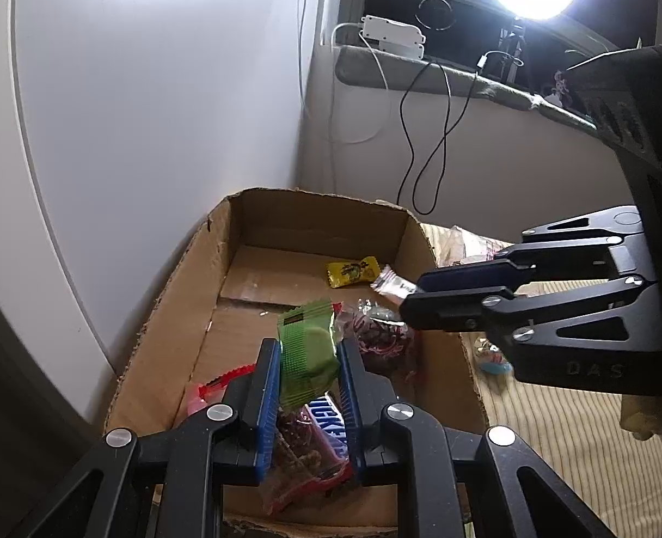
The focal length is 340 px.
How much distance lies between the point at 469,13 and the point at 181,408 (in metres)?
1.894

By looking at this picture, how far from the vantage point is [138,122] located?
142 mm

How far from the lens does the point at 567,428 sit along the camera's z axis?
196 millimetres

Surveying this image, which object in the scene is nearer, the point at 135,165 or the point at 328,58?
the point at 135,165

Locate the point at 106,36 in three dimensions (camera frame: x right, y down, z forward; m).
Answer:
(-0.096, -0.102, 0.094)

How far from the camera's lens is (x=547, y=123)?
1.827ft

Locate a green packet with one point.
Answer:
(306,355)

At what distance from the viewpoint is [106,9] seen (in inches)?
3.35

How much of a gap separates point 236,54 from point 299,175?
0.465 metres

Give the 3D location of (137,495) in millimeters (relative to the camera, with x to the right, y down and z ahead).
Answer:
(-43, 53, 54)

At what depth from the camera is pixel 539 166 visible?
61.5 cm

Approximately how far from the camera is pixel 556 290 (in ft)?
1.115

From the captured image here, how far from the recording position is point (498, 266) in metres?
0.148

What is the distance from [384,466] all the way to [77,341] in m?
0.138

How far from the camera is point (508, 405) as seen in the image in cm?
21.4

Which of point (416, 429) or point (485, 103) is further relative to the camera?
point (485, 103)

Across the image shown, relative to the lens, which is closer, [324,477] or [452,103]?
[324,477]

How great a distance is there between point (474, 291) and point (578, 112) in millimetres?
1518
